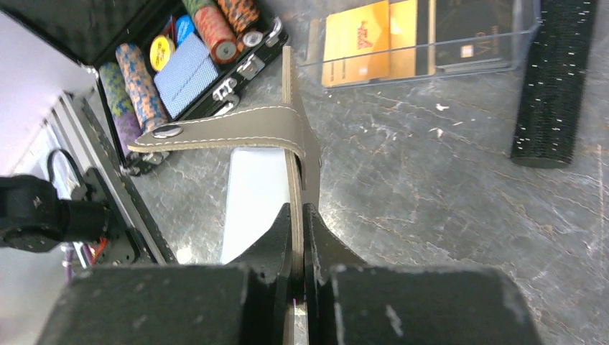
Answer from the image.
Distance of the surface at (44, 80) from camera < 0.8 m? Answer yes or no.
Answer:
yes
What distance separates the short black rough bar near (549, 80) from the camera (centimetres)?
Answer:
23.5 cm
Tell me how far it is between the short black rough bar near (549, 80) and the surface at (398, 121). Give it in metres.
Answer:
0.122 m
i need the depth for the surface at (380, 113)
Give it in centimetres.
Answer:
32.4 cm
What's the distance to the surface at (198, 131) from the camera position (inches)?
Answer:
4.0 in
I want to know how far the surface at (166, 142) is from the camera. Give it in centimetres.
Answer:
9.7 cm
